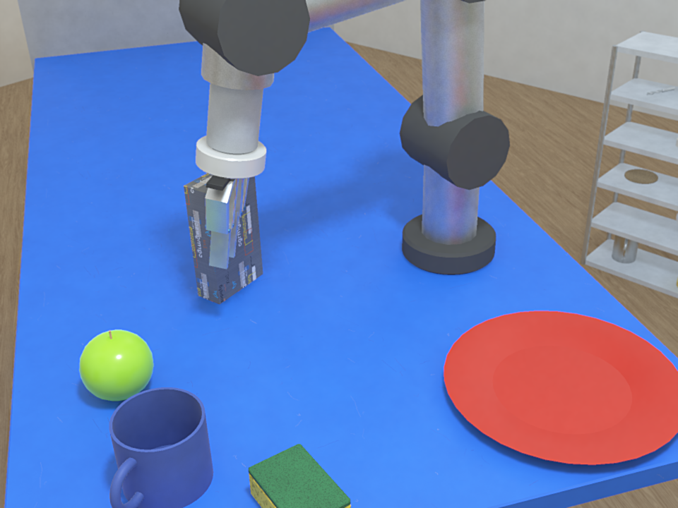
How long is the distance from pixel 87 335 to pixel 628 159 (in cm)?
270.8

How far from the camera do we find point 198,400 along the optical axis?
822 millimetres

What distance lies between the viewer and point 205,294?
1.115 meters

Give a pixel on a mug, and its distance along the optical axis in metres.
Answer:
(165, 467), 0.775 metres

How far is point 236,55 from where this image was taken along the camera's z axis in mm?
834

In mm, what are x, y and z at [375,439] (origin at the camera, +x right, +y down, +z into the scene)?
(39, 198, 881)

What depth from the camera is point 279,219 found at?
1.309 meters

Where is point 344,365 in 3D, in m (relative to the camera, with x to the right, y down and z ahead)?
(0.006, 0.133, 0.991)

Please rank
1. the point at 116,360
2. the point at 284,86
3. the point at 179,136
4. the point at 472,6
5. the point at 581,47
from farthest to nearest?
the point at 581,47 → the point at 284,86 → the point at 179,136 → the point at 472,6 → the point at 116,360

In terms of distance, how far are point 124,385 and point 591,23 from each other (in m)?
3.320

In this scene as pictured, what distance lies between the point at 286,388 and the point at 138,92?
107.7 centimetres

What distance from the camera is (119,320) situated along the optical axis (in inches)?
42.56

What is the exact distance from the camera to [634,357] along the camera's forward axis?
0.972 m

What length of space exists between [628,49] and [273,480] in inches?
72.98

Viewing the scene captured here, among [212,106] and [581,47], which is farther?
[581,47]

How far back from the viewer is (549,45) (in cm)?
388.5

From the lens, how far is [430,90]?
1.058 metres
